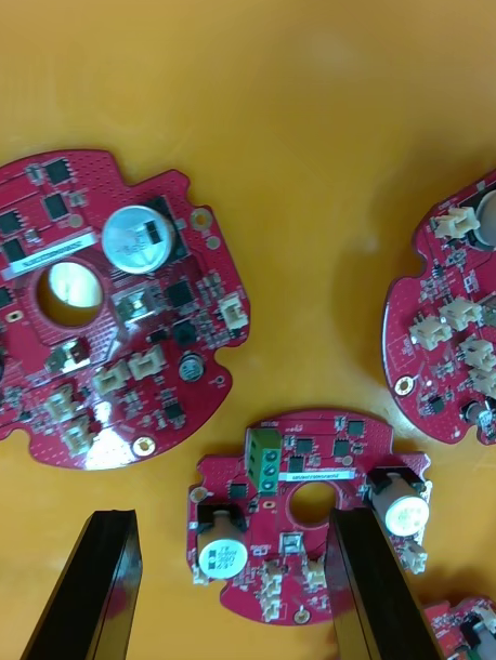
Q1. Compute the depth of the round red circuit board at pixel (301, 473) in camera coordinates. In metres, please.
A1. 0.152 metres.

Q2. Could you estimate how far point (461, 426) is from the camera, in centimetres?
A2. 14.4 centimetres.

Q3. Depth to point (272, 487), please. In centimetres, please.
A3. 13.8 centimetres.

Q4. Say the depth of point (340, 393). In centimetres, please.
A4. 14.9 centimetres.

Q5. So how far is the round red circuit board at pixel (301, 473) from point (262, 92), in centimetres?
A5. 12.2 centimetres.

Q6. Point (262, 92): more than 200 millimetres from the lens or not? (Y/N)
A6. N.

